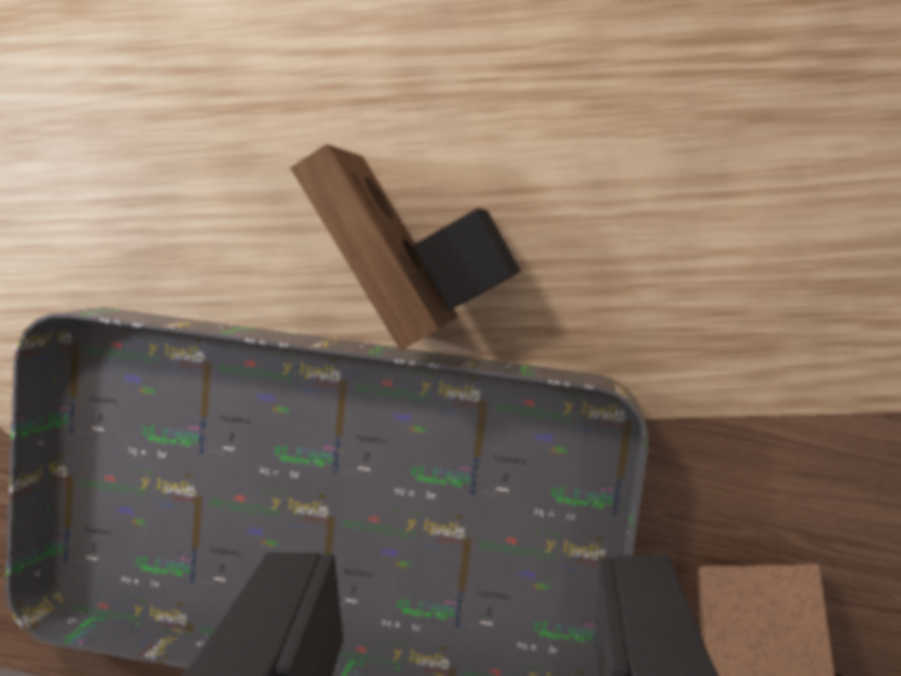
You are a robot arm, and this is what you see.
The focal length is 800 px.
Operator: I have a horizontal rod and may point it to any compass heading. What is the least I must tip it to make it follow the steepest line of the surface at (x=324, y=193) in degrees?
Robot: 0
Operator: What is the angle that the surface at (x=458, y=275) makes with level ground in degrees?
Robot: 0
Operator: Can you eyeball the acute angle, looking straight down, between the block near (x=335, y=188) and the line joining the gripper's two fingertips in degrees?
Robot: 59
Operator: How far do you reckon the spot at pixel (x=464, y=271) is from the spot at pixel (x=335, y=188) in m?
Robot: 0.09
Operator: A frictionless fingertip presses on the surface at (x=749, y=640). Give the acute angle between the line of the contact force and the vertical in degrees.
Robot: 29
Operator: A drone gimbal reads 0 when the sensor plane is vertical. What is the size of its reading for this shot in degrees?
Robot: 77
